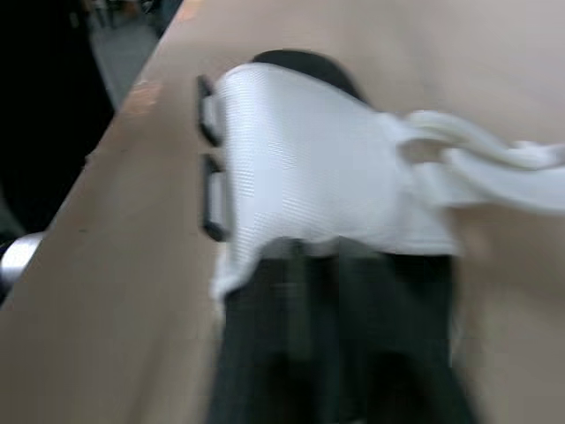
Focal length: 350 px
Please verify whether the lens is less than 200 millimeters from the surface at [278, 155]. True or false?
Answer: True
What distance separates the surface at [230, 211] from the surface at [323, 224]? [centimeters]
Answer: 2.9 centimeters
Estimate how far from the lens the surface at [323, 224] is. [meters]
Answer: 0.102 meters
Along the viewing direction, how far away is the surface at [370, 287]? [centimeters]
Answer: 6.9 centimeters
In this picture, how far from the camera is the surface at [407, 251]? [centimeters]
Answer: 11.9 centimeters
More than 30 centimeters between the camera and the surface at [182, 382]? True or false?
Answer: False
